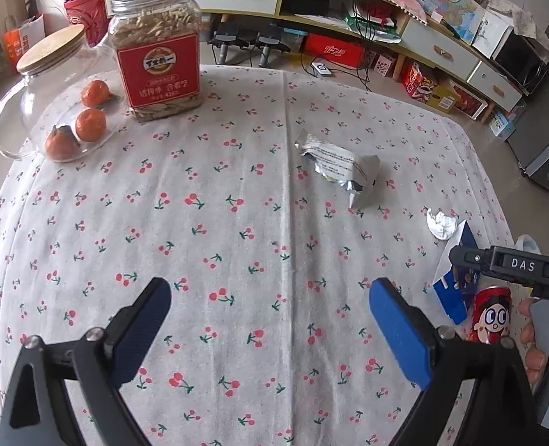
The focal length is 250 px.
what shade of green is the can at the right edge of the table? red
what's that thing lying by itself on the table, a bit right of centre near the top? it's a crumpled silver wrapper.
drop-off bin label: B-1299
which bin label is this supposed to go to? bin label B-1299
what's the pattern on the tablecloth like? it's white with little red berry-like sprigs scattered all over.
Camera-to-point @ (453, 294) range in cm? 20.1
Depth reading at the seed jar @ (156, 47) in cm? 17.3
